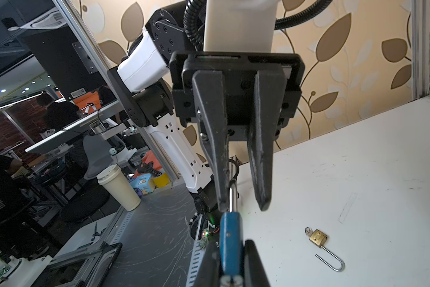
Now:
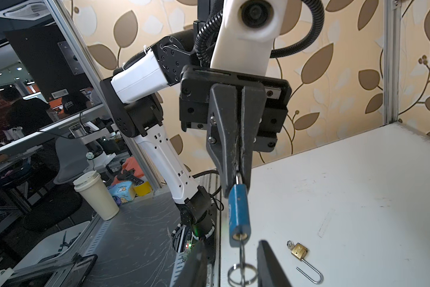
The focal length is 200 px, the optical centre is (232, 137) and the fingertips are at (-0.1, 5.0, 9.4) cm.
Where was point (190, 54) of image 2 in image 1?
[183, 31]
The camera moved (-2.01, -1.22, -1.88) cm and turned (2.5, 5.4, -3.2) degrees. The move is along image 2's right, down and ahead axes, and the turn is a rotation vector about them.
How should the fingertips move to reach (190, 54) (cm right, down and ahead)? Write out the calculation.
Match in image 1: (183, 31)
Lens distortion: small
With the camera's turn undone = (183, 31) rotated by (-2.5, -5.4, 3.2) degrees = (170, 36)
Shift in x = 170 − 190 = -20 px
Pixels from centre = 170 − 232 = -62 px
Depth = (focal length × move right − pixels from centre × move ahead) ÷ shift = (200 × (-2.01) − (-62) × (-1.88)) ÷ (-20) = (-402 − 116.56) ÷ (-20) = -518.56 ÷ (-20) = 25.9 cm
Right of the camera ≈ -5.5 cm
Down from the camera ≈ -10.1 cm
Offset = (right, down, depth) − fingertips = (-5.5, -10.1, 25.9) − (-0.1, 5.0, 9.4) = (-5.4, -15.1, 16.5) cm
Between the fingers? no
